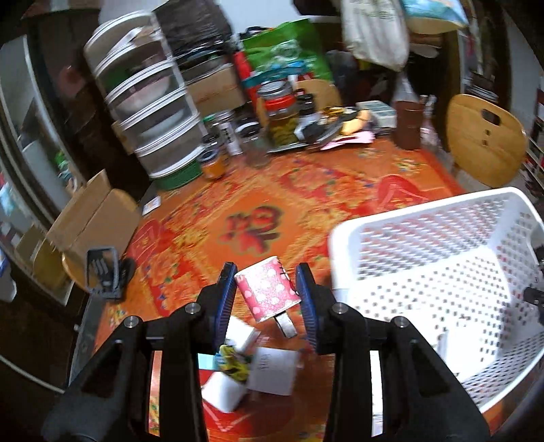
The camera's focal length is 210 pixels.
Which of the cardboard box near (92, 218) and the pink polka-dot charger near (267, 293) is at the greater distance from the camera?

the cardboard box

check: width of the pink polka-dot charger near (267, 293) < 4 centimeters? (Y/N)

Y

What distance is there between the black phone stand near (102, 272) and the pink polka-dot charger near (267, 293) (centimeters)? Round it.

46 centimeters

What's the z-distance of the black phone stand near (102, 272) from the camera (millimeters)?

354 millimeters

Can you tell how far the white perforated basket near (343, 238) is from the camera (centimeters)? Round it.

18 centimeters

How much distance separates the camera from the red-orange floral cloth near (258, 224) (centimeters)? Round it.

41 centimeters

